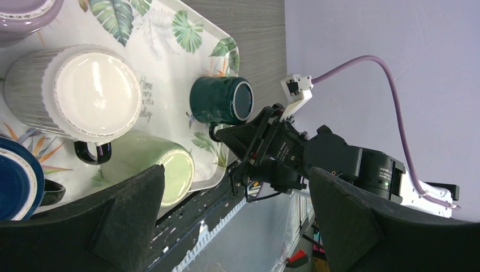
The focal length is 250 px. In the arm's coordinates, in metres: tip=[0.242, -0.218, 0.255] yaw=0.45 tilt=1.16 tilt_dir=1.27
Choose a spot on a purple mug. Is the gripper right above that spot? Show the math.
Purple mug: at (25, 14)
Where the gripper would land: (97, 144)
Offset right in the picture ≈ -0.051 m
Offset up in the picture ≈ 0.100 m
Picture right, in the arm's axes = (cos(yaw), sin(yaw)) = (cos(0.45), sin(0.45)) = (0.900, 0.435)
Picture up, in the arm's axes = (-sin(yaw), cos(yaw)) = (-0.435, 0.900)
Move = offset right × picture right + offset up × picture up = -0.051 × (0.900, 0.435) + 0.100 × (-0.435, 0.900) = (-0.089, 0.068) m
New position = tip + move = (0.242, -0.218) + (-0.089, 0.068) = (0.153, -0.150) m
Length of the move = √((-0.089)² + 0.068²) = 0.112 m
Lined up (within 0.02 m)? 0.112 ≥ 0.02, so no
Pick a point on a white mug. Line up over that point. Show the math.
White mug: at (74, 93)
Where the gripper would land: (97, 144)
Offset right in the picture ≈ -0.028 m
Offset up in the picture ≈ 0.046 m
Picture right, in the arm's axes = (cos(yaw), sin(yaw)) = (cos(0.45), sin(0.45)) = (0.900, 0.435)
Picture up, in the arm's axes = (-sin(yaw), cos(yaw)) = (-0.435, 0.900)
Move = offset right × picture right + offset up × picture up = -0.028 × (0.900, 0.435) + 0.046 × (-0.435, 0.900) = (-0.045, 0.029) m
New position = tip + move = (0.242, -0.218) + (-0.045, 0.029) = (0.197, -0.189) m
Length of the move = √((-0.045)² + 0.029²) = 0.054 m
Lined up before moving (within 0.02 m)? 0.054 ≥ 0.02, so no
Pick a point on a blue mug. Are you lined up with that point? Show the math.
Blue mug: at (29, 192)
Where the gripper would land: (97, 144)
Offset right in the picture ≈ -0.058 m
Offset up in the picture ≈ -0.029 m
Picture right, in the arm's axes = (cos(yaw), sin(yaw)) = (cos(0.45), sin(0.45)) = (0.900, 0.435)
Picture up, in the arm's axes = (-sin(yaw), cos(yaw)) = (-0.435, 0.900)
Move = offset right × picture right + offset up × picture up = -0.058 × (0.900, 0.435) + (-0.029) × (-0.435, 0.900) = (-0.040, -0.051) m
New position = tip + move = (0.242, -0.218) + (-0.040, -0.051) = (0.202, -0.269) m
Length of the move = √((-0.040)² + (-0.051)²) = 0.065 m
Lined up (within 0.02 m)? 0.065 ≥ 0.02, so no
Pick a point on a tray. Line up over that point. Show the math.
Tray: at (174, 46)
Where the gripper would land: (97, 144)
Offset right in the picture ≈ 0.163 m
Offset up in the picture ≈ 0.129 m
Picture right, in the arm's axes = (cos(yaw), sin(yaw)) = (cos(0.45), sin(0.45)) = (0.900, 0.435)
Picture up, in the arm's axes = (-sin(yaw), cos(yaw)) = (-0.435, 0.900)
Move = offset right × picture right + offset up × picture up = 0.163 × (0.900, 0.435) + 0.129 × (-0.435, 0.900) = (0.091, 0.187) m
New position = tip + move = (0.242, -0.218) + (0.091, 0.187) = (0.333, -0.031) m
Length of the move = √(0.091² + 0.187²) = 0.208 m
Lined up before moving (within 0.02 m)? 0.208 ≥ 0.02, so no
